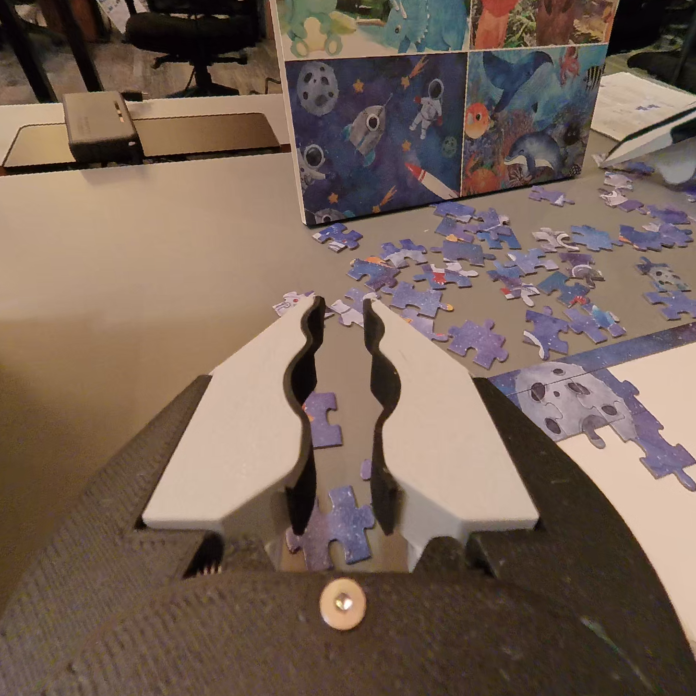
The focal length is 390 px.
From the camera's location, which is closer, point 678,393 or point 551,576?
point 551,576

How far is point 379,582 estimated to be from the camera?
0.174ft

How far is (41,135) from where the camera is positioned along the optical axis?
0.393 metres

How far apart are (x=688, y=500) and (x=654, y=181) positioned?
368 mm

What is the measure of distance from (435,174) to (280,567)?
1.035 feet

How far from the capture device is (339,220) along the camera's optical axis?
0.324 meters

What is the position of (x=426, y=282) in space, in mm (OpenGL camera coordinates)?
(57, 48, -279)

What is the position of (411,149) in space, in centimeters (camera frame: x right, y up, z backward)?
(5.2, 16.4, -31.5)

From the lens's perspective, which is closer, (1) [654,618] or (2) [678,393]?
(1) [654,618]

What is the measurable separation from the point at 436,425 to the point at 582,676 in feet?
0.143

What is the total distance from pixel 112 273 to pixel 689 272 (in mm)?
433

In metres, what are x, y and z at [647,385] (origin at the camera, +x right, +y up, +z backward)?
(0.176, -0.021, -0.227)

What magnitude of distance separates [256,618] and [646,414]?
242 mm

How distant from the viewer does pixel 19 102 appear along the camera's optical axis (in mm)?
2181

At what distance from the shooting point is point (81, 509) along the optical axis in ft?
0.216

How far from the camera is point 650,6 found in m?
1.859

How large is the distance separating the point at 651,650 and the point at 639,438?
192 mm

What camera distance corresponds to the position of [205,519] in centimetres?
6.5

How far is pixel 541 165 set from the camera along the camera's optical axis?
1.223 feet

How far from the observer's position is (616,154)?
1.304ft
